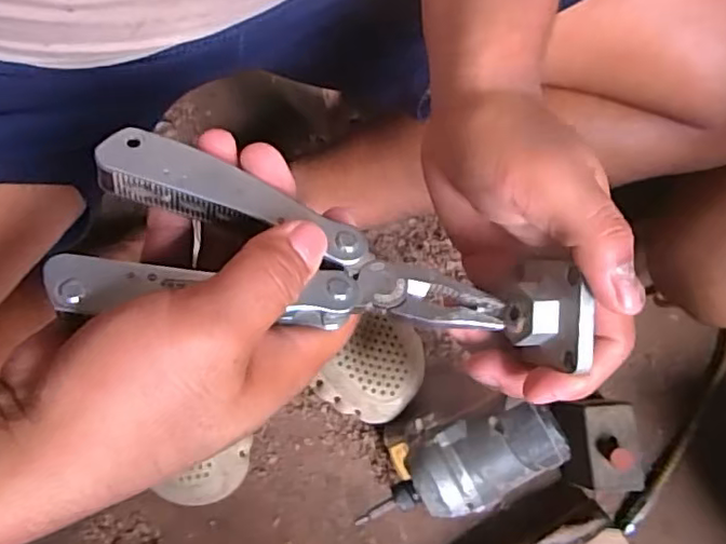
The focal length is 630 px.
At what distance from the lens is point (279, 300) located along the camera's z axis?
202 millimetres

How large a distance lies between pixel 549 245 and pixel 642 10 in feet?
0.636

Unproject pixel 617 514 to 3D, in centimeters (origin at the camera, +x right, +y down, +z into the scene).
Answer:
(24.9, 23.7, 61.7)

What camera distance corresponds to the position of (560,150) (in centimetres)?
23.1

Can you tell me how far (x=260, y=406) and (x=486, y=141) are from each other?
0.127m

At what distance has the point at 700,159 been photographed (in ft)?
1.394

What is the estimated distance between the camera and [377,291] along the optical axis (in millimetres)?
235

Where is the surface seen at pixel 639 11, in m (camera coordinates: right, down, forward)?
(0.156, -0.147, 0.356)

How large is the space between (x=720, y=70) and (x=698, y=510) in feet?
1.468

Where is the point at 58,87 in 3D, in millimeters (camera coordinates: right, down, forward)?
(-160, -97, 331)

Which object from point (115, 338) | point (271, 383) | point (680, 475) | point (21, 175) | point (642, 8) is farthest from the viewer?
point (680, 475)

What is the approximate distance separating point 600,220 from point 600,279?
2.1 cm

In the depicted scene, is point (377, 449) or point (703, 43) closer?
point (703, 43)

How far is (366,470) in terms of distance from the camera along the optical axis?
2.071ft

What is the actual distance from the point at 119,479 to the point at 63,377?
0.033m

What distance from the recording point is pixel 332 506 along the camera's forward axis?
24.67 inches

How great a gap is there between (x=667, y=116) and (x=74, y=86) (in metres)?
0.348

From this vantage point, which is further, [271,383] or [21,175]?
[21,175]

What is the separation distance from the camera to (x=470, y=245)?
30.3 centimetres

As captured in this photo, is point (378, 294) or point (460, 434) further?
point (460, 434)

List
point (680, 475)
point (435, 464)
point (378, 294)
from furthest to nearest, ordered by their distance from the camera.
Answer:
point (680, 475), point (435, 464), point (378, 294)

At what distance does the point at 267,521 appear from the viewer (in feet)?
2.053

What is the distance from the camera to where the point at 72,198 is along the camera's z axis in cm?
36.0
